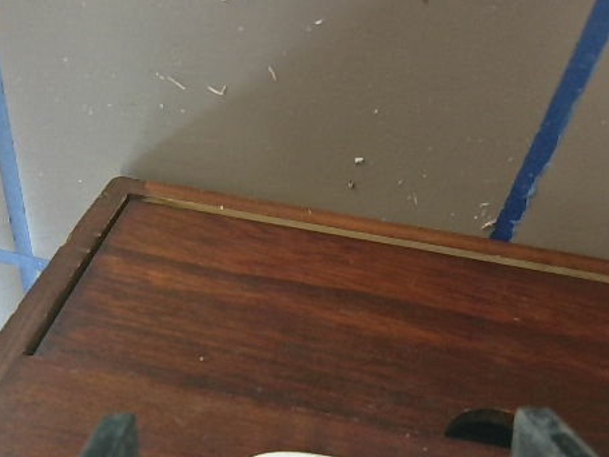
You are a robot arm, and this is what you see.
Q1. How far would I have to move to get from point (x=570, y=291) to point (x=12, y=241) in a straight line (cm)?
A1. 28.4 cm

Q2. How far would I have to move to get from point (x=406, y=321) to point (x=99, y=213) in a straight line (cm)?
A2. 14.0 cm

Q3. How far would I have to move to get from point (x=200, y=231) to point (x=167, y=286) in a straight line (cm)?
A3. 3.6 cm

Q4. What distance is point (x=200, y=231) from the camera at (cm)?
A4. 27.3 cm

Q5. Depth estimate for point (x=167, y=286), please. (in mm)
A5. 246 mm

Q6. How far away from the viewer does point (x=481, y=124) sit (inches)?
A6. 10.1 in

